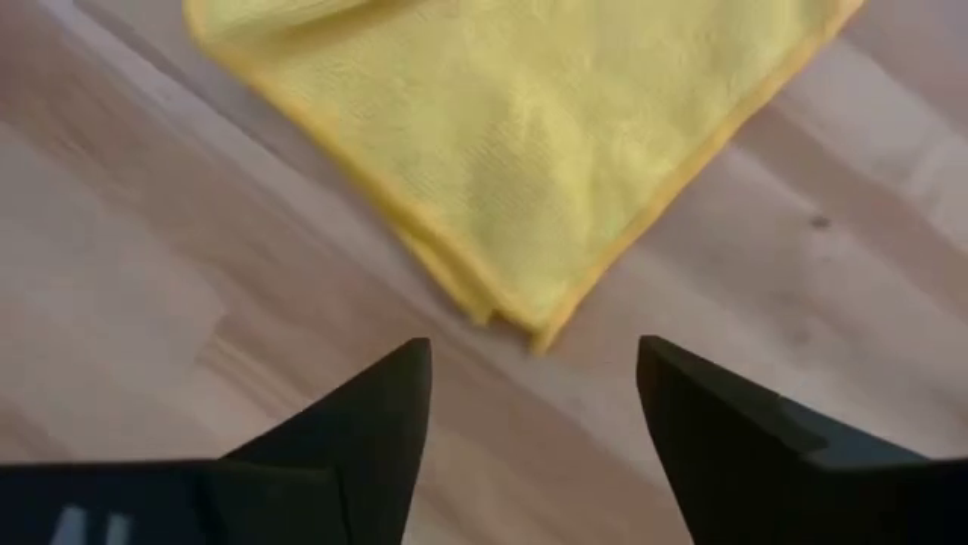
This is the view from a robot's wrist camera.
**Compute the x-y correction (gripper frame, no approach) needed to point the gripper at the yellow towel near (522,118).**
0.1 centimeters left, then 4.7 centimeters up

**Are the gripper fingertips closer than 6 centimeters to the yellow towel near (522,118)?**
No

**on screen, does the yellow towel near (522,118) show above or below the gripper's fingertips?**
Above

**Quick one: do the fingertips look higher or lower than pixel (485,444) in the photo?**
Higher

